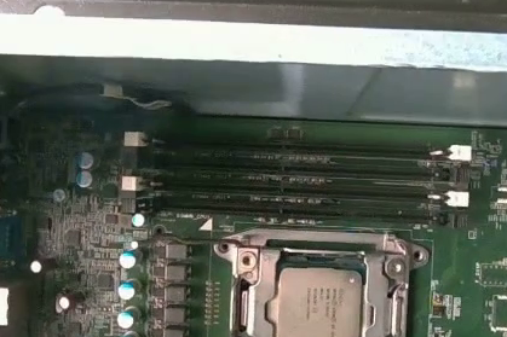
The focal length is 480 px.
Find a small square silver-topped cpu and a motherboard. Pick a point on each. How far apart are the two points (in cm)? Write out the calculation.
Small square silver-topped cpu: at (316, 306), depth: about 22.6 cm
Motherboard: at (195, 245), depth: about 23.6 cm
Gap across the image: about 6.5 cm
Depth gap = 23.6 - 22.6 = 1.0 cm
Distance = sqrt(gap across the image^2 + depth gap^2) = sqrt(6.5^2 + 1.0^2) = 6.6 cm
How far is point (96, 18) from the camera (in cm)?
8.4
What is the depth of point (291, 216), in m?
0.231
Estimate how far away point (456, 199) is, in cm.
21.4
